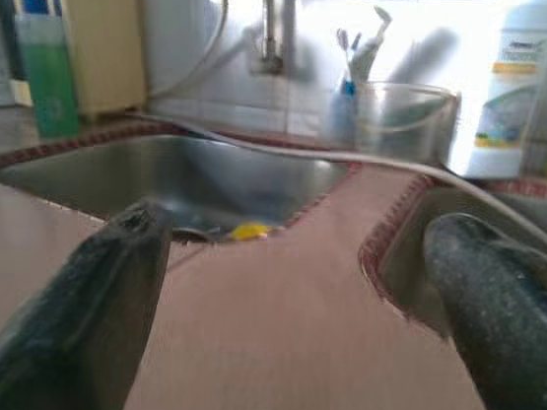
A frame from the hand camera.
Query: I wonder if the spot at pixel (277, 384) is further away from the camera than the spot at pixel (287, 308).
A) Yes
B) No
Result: B)
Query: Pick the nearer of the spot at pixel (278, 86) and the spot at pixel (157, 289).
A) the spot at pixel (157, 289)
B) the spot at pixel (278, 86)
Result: A)
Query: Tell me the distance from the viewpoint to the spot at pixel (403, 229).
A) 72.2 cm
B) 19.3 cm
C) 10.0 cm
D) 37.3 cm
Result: D)
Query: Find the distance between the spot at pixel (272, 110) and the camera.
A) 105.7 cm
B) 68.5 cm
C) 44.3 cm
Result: B)
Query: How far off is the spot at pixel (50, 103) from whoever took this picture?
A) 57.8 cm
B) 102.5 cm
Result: A)
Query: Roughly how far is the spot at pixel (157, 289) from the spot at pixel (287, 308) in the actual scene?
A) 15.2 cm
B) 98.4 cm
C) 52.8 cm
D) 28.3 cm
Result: A)
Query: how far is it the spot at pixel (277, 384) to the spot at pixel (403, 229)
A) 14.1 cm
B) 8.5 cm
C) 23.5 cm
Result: C)
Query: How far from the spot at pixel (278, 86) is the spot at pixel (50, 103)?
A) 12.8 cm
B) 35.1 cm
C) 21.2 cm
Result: B)
